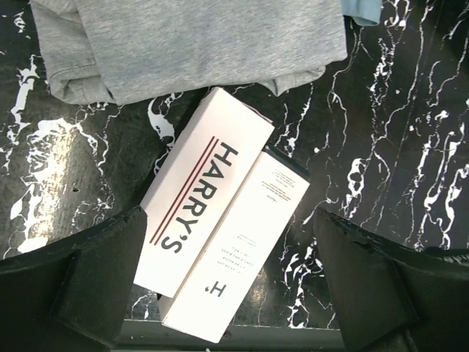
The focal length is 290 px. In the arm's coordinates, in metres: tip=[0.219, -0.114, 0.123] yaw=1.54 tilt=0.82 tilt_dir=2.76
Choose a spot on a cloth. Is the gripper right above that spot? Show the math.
Cloth: pixel (121, 51)
Where the gripper would land: (197, 192)
Offset right in the image ≈ -0.054 m
Offset up in the image ≈ 0.101 m
Image right, in the arm's axes = (cos(yaw), sin(yaw)) = (cos(1.54), sin(1.54)) = (0.031, 1.000)
Image up, in the arm's axes = (-sin(yaw), cos(yaw)) = (-1.000, 0.031)
Move = offset right × image right + offset up × image up = -0.054 × (0.031, 1.000) + 0.101 × (-1.000, 0.031) = (-0.103, -0.051) m
Goal = tip + move = (0.219, -0.114) + (-0.103, -0.051) = (0.116, -0.165) m
Length of the move = √((-0.103)² + (-0.051)²) = 0.115 m
Lined up (within 0.02 m)? 0.115 ≥ 0.02, so no
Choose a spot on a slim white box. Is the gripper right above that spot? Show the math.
Slim white box: pixel (201, 311)
Where the gripper would land: (197, 192)
Offset right in the image ≈ 0.003 m
Offset up in the image ≈ -0.102 m
Image right, in the arm's axes = (cos(yaw), sin(yaw)) = (cos(1.54), sin(1.54)) = (0.031, 1.000)
Image up, in the arm's axes = (-sin(yaw), cos(yaw)) = (-1.000, 0.031)
Move = offset right × image right + offset up × image up = 0.003 × (0.031, 1.000) + (-0.102) × (-1.000, 0.031) = (0.102, 0.000) m
Goal = tip + move = (0.219, -0.114) + (0.102, 0.000) = (0.321, -0.114) m
Length of the move = √(0.102² + 0.000²) = 0.102 m
Lined up (within 0.02 m)? 0.102 ≥ 0.02, so no
